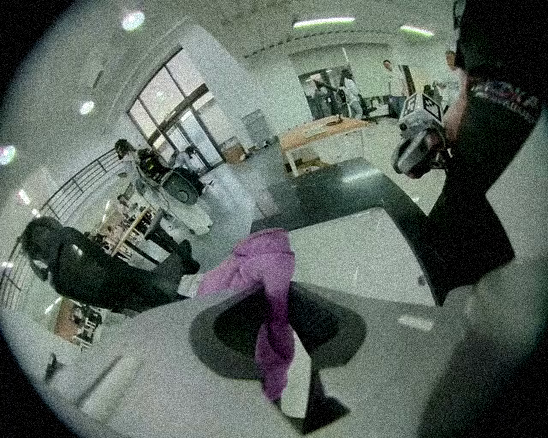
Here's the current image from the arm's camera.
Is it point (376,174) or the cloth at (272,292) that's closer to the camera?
the cloth at (272,292)
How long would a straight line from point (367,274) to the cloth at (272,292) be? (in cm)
23.7cm
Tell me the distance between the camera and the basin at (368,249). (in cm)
25.1cm
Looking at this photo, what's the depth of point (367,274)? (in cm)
22.0cm
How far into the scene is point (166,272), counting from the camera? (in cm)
62.3cm
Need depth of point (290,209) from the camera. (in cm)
43.8cm
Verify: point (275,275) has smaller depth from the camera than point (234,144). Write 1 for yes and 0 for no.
1
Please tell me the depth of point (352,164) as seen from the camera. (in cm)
46.2cm
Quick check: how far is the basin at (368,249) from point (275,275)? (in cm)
26.2cm
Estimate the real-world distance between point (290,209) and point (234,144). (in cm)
456.6cm
